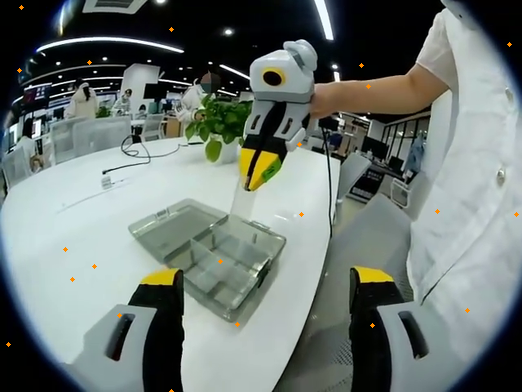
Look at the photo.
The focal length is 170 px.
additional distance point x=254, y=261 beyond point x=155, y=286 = 21 cm.
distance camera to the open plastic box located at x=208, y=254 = 22 cm.
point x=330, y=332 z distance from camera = 16 cm.
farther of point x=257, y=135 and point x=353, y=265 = Point x=353, y=265.
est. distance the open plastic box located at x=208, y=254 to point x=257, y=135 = 17 cm.
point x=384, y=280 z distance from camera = 8 cm.
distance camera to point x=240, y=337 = 16 cm.
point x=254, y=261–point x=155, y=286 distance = 22 cm.
